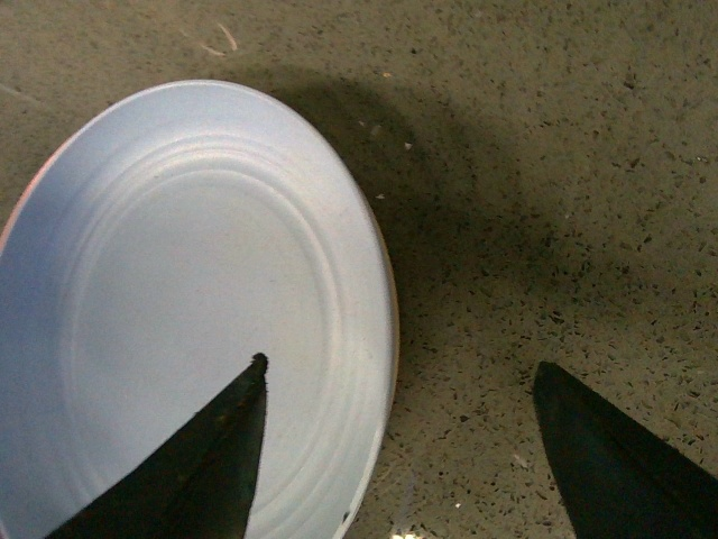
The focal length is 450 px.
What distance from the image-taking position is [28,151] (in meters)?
0.280

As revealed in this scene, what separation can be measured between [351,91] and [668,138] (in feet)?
0.424

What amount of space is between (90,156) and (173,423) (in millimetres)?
136

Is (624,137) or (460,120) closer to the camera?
(624,137)

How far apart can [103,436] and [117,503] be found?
0.577ft

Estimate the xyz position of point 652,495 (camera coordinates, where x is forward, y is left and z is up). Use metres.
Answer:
(0.065, -0.043, -0.032)

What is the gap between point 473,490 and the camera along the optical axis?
0.539 feet

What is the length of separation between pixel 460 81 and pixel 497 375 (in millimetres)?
123

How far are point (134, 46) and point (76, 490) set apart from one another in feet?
0.791

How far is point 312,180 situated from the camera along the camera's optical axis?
17.8cm

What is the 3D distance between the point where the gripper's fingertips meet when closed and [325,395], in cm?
8.0

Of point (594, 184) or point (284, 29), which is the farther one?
point (284, 29)

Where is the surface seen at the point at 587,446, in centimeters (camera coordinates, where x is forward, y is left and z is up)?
(8.0, -4.1, -3.1)

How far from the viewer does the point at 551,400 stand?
0.300ft

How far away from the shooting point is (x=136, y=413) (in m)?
0.205

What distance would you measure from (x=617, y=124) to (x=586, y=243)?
0.047 meters

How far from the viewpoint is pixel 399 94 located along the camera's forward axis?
198 millimetres

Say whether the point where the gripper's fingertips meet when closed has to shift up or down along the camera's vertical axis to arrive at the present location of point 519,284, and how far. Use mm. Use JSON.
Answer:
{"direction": "up", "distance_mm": 19}

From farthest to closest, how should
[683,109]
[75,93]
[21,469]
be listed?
1. [75,93]
2. [21,469]
3. [683,109]

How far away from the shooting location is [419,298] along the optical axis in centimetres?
18.2

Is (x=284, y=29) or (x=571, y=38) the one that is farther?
(x=284, y=29)

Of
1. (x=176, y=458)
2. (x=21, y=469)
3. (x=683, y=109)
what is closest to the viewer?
(x=176, y=458)

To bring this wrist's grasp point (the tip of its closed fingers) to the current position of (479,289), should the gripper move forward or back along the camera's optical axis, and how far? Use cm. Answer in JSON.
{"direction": "forward", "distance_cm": 7.4}

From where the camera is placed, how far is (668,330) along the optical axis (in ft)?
0.485

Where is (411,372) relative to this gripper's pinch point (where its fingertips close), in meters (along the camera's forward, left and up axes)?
(0.079, -0.013, -0.016)

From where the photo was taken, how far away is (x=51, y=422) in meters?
0.210

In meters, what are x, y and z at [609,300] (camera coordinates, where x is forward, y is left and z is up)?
(0.156, -0.088, -0.009)
